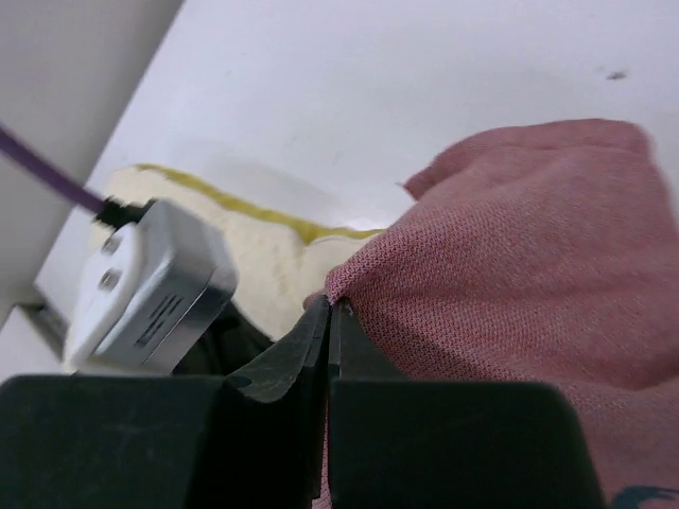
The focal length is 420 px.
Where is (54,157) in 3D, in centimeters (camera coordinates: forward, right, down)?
(60.9, -42.5, -14.4)

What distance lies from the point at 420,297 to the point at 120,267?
0.098 meters

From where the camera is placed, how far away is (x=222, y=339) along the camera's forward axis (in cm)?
16.7

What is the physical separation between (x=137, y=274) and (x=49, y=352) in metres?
0.608

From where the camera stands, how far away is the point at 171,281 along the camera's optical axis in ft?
0.368

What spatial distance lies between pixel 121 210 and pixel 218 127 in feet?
1.384

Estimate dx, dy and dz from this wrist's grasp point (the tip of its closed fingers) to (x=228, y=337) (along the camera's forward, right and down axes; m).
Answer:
(0.019, -0.041, 0.014)

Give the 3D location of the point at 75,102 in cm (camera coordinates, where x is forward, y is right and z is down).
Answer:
(59.9, -38.9, -22.2)

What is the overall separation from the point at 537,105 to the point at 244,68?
0.355m

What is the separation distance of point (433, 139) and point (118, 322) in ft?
1.167

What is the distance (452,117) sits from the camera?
40.4cm

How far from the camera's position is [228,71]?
1.768 ft

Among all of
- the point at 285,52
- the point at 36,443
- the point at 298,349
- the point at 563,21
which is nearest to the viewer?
the point at 36,443

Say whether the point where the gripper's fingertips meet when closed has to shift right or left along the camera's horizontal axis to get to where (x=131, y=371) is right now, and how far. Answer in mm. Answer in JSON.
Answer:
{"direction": "left", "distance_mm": 57}

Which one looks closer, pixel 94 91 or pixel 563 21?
pixel 563 21

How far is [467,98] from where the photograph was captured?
0.400m

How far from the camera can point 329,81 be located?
47.0 cm

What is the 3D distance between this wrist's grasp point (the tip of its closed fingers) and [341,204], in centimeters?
29.8

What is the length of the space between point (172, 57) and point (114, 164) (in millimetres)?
176

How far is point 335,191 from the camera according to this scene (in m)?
0.443

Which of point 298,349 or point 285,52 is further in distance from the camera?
point 285,52

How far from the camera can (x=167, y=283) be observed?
0.112m

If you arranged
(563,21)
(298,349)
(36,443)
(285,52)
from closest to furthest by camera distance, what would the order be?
(36,443)
(298,349)
(563,21)
(285,52)

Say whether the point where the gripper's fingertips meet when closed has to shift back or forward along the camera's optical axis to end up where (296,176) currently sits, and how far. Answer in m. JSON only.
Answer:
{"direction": "forward", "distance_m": 0.318}

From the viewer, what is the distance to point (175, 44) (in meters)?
0.592

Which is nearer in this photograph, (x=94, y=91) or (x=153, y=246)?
(x=153, y=246)

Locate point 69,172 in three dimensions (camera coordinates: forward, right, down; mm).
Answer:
(634, -420, -127)
